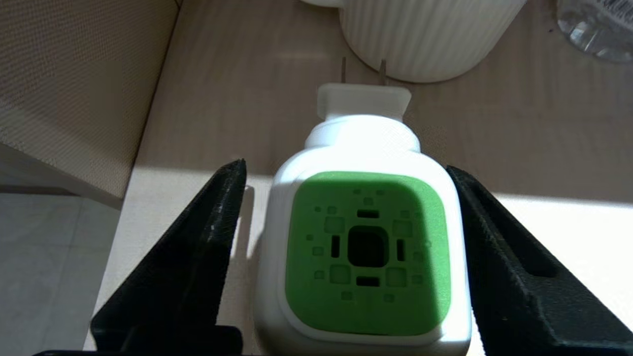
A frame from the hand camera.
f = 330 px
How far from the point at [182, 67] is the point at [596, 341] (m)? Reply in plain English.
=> The direct distance between the point at [596, 341] and the point at [182, 67] works out to 0.213 m.
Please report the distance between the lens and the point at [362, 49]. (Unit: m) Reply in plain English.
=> The camera is separated from the point at [362, 49] by 0.181 m.
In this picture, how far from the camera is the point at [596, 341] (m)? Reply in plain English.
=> The point at [596, 341] appears at a camera distance of 0.064 m.
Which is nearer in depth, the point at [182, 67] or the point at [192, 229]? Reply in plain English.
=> Weighing the point at [182, 67] against the point at [192, 229] for camera distance, the nearer is the point at [192, 229].
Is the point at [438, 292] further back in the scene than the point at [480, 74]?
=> Nope
